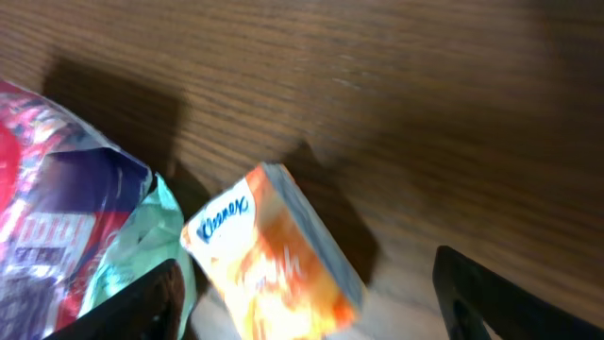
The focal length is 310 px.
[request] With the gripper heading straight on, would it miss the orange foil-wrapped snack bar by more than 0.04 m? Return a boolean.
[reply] False
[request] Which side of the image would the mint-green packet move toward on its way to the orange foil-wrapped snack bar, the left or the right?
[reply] right
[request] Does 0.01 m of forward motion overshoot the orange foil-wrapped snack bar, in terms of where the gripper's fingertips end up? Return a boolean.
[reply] False
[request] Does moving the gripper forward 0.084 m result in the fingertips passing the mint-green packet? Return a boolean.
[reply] True
